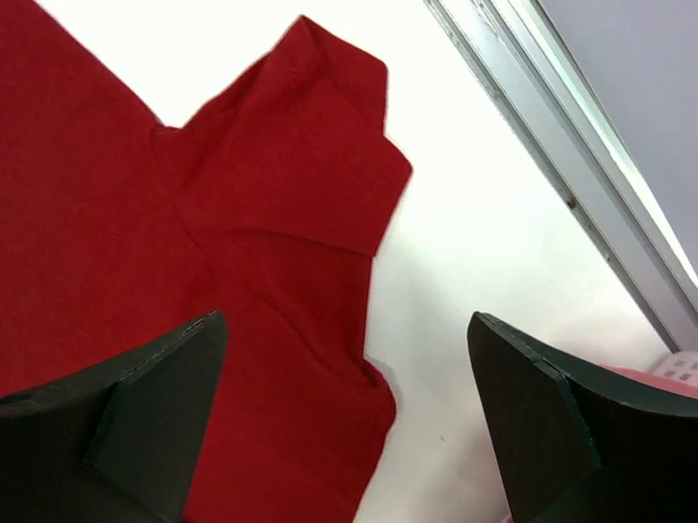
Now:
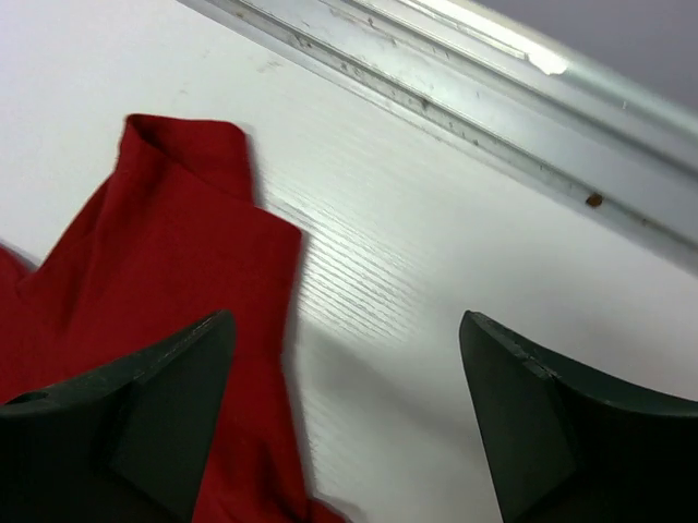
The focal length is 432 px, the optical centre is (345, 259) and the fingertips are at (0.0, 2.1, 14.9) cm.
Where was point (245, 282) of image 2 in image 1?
[362, 194]
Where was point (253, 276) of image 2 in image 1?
[367, 191]
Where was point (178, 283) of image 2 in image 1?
[304, 179]
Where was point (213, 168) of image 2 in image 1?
[358, 92]
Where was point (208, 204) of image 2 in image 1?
[347, 121]
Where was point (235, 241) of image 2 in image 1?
[362, 159]
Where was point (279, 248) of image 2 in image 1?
[392, 176]
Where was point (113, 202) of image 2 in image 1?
[270, 92]
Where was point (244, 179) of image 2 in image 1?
[379, 110]
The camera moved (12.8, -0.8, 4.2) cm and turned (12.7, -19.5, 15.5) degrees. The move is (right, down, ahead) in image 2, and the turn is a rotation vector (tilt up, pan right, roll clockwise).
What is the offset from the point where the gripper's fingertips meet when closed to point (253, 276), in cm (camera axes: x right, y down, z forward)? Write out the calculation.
Match in image 1: (367, 191)
Lens distortion: small
Without the rotation = (367, 191) rotated by (-12.7, 19.5, -15.5) degrees = (513, 261)
Shift in x = 513 - 253 = 260 px
Pixels from centre = 513 - 345 = 168 px
Depth = (focal length * move right - pixels from centre * move ahead) / shift = (432 * 12.8 - 168 * 4.2) / 260 = (5529.6 - 705.6) / 260 = 4824 / 260 = 18.6 cm
Right of the camera = (x - centre x) * depth / focal length = (253 - 345) * 18.6 / 432 = -4.0 cm
Down from the camera = (y - centre y) * depth / focal length = (276 - 259) * 18.6 / 432 = 0.7 cm
From the fingertips = (right, down, depth) - fingertips = (-4.0, 0.7, 18.6) - (0.0, 2.1, 14.9) = (-4.0, -1.4, 3.7) cm
Between the fingers? no
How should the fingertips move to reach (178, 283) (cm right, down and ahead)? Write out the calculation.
Match in image 1: (304, 179)
Lens distortion: small
Without the rotation = (304, 179) rotated by (-12.7, 19.5, -15.5) degrees = (444, 269)
Shift in x = 444 - 178 = 266 px
Pixels from centre = 444 - 345 = 99 px
Depth = (focal length * move right - pixels from centre * move ahead) / shift = (432 * 12.8 - 99 * 4.2) / 266 = (5529.6 - 415.8) / 266 = 5113.8 / 266 = 19.2 cm
Right of the camera = (x - centre x) * depth / focal length = (178 - 345) * 19.2 / 432 = -7.4 cm
Down from the camera = (y - centre y) * depth / focal length = (283 - 259) * 19.2 / 432 = 1.1 cm
From the fingertips = (right, down, depth) - fingertips = (-7.4, 1.1, 19.2) - (0.0, 2.1, 14.9) = (-7.4, -1.0, 4.3) cm
Between the fingers? no
